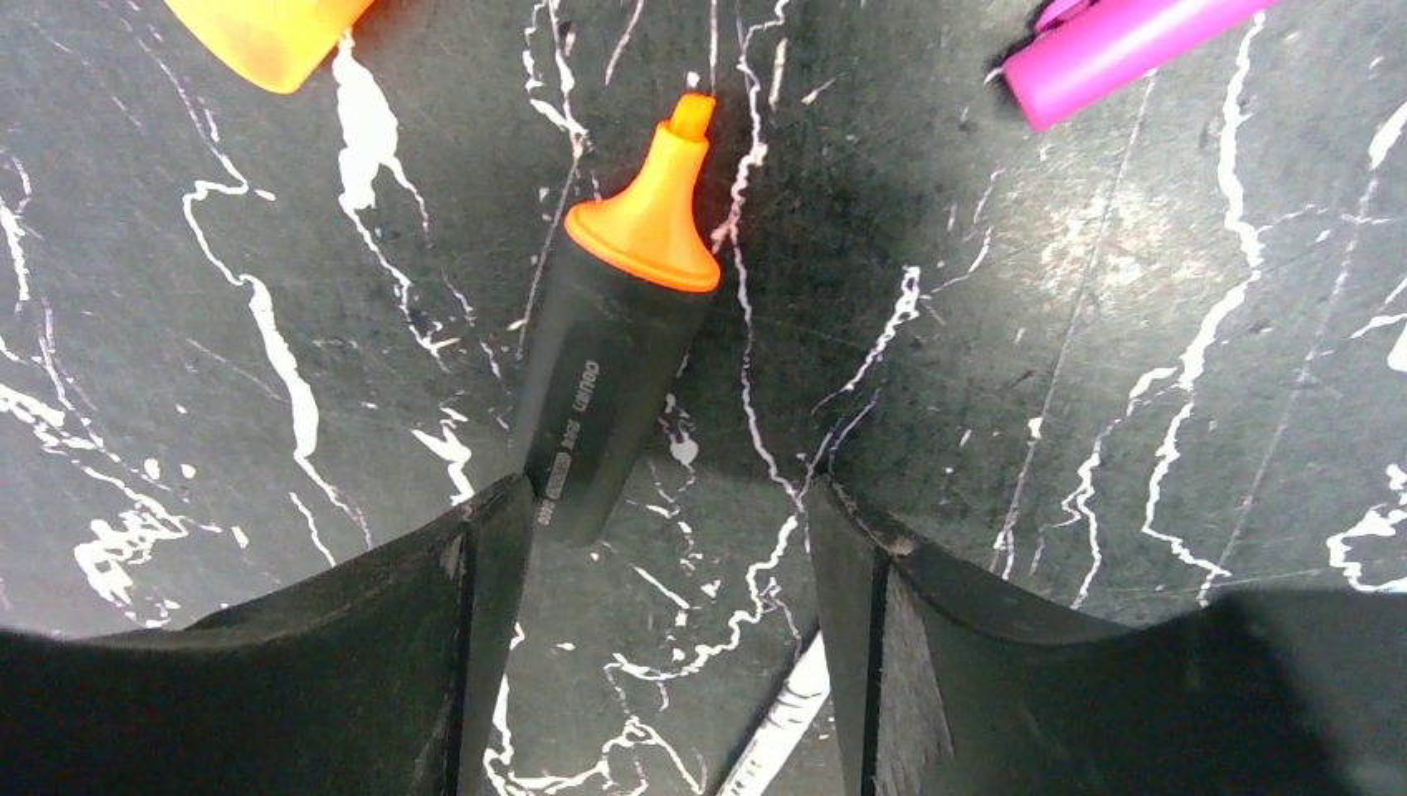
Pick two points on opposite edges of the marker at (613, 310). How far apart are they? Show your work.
Actual size ≈ 2.7 cm
Endpoints: (545, 285), (690, 339)
Apparent size = √((690 − 545)² + (339 − 285)²) = 155 px
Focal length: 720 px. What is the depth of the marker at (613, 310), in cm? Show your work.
Distance = focal length × actual size / apparent size = 720 × 2.7 / 155 = 12.5 cm
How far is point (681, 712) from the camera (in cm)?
20.8
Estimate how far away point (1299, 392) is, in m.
0.120
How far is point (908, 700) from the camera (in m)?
0.079
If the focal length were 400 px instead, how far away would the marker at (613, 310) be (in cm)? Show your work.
Distance = focal length × actual size / apparent size = 400 × 2.7 / 155 = 7.0 cm
